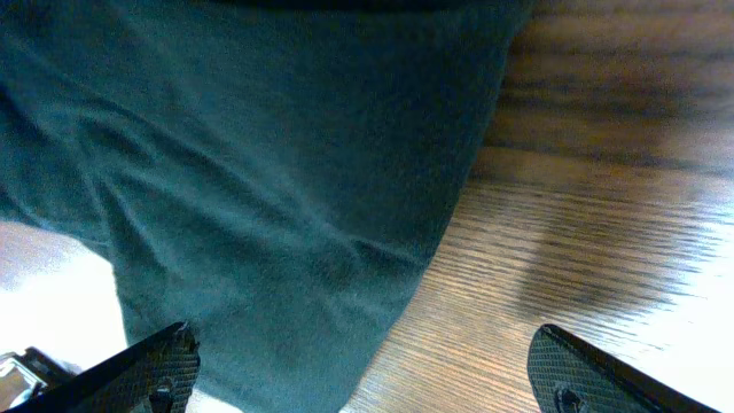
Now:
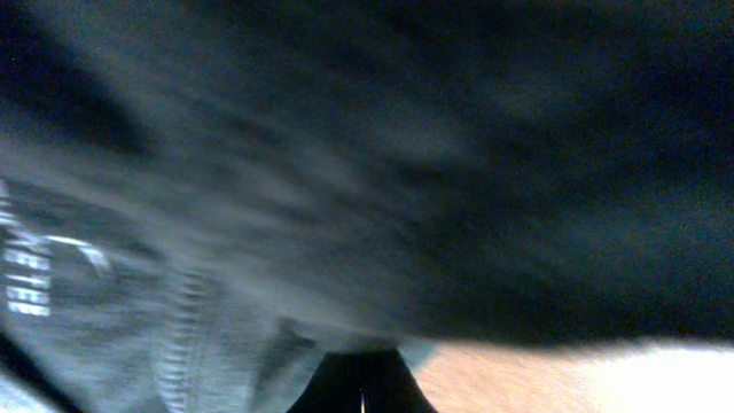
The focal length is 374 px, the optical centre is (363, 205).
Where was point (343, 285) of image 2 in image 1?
out of view
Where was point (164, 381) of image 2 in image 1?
out of view
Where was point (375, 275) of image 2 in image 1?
out of view
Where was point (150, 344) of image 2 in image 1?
out of view
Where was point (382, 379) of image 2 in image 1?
on the gripper
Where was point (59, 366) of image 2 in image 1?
out of view
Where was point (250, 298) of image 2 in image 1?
out of view
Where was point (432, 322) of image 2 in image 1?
out of view
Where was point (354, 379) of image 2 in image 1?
on the gripper
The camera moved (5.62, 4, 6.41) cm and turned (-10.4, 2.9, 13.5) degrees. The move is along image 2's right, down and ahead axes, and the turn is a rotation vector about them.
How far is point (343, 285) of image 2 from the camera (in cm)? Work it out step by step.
In image 1: out of view, so can't triangulate
Depth ≈ 10.3 cm
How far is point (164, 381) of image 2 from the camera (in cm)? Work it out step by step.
In image 1: out of view, so can't triangulate
Depth ≈ 15.1 cm
